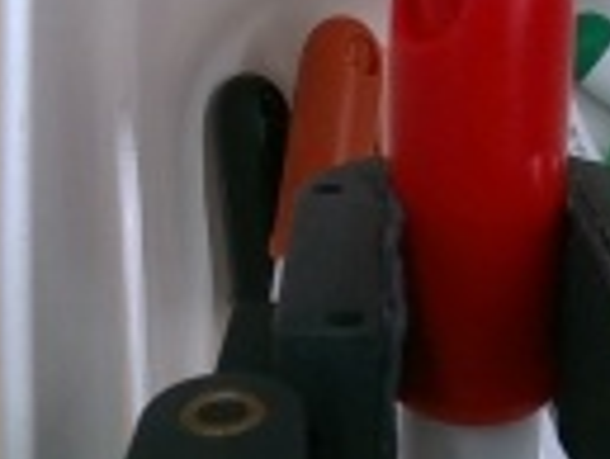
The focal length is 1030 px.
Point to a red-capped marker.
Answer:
[479, 172]

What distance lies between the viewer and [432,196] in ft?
0.306

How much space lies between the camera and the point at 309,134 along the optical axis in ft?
0.609

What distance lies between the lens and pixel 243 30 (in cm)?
19.8

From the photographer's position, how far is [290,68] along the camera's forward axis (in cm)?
20.8

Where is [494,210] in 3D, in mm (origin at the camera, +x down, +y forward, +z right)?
(-2, 92, 17)

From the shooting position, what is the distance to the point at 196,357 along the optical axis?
0.673ft

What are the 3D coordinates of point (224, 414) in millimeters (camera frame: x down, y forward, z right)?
(13, 73, -5)

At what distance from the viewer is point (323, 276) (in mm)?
82

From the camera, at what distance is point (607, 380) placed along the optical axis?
80mm

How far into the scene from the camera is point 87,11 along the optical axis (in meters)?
0.093
